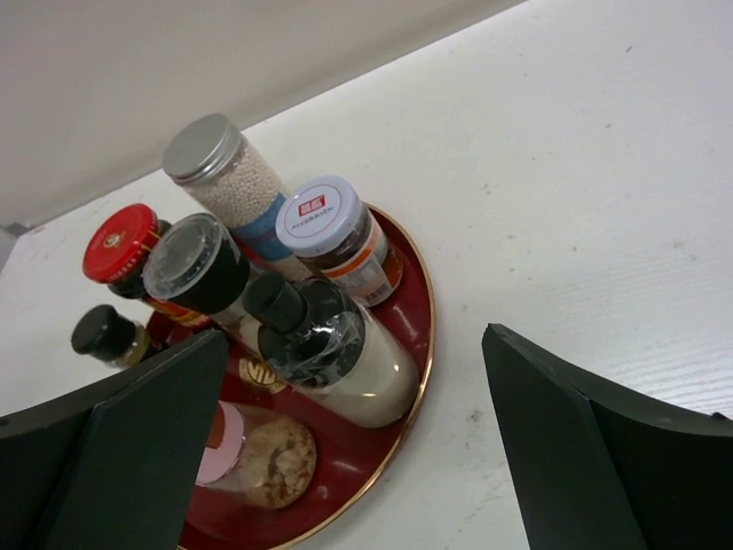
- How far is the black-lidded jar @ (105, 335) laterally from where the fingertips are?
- left 18.5 centimetres
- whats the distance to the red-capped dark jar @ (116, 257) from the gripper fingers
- 23.5 centimetres
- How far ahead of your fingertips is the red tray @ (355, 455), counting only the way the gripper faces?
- 2.3 centimetres
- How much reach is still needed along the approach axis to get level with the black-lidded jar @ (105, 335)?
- 9.8 centimetres
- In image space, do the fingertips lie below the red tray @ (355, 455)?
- no
